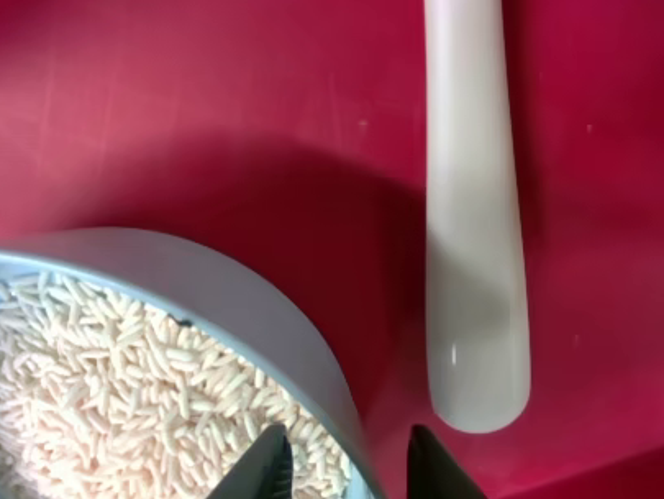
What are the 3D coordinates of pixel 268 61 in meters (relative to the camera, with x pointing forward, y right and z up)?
(0.103, -0.012, 0.036)

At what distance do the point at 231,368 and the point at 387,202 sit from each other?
4.8 centimetres

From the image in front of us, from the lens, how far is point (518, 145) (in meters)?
0.103

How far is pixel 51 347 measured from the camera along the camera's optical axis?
11.5 centimetres

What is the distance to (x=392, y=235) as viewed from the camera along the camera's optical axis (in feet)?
0.369

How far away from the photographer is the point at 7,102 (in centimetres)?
11.1

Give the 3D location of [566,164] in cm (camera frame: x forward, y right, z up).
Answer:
(10.4, 4.7, 1.7)

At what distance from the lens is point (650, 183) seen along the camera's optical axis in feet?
0.341

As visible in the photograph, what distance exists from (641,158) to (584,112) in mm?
15

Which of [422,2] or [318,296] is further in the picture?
[318,296]

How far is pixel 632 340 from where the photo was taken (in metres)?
0.116

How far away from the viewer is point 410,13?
0.322ft

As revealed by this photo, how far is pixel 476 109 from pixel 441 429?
7.7 centimetres

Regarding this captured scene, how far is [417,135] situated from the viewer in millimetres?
105

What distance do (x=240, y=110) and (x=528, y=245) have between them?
0.065 meters

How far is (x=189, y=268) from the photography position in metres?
0.098

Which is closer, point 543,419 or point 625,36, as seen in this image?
point 625,36

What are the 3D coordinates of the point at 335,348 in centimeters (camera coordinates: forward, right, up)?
(12.3, 0.1, -2.3)

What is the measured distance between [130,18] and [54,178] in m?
0.037

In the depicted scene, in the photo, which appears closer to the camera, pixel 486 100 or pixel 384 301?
pixel 486 100
